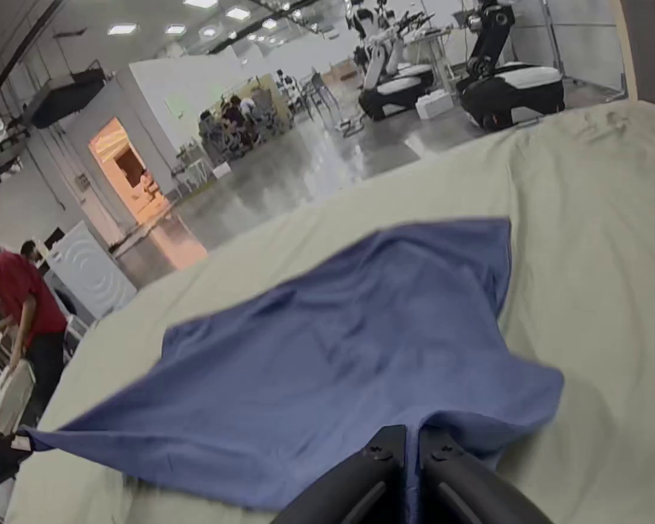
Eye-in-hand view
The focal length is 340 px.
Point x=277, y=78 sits 6.31 meters from the camera.
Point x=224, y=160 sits 6.34 meters from the camera.
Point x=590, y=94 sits 1.84 meters from the camera.
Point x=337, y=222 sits 0.67 meters from the camera.
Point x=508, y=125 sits 1.87 meters from the camera.
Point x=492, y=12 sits 1.61 meters from the camera.
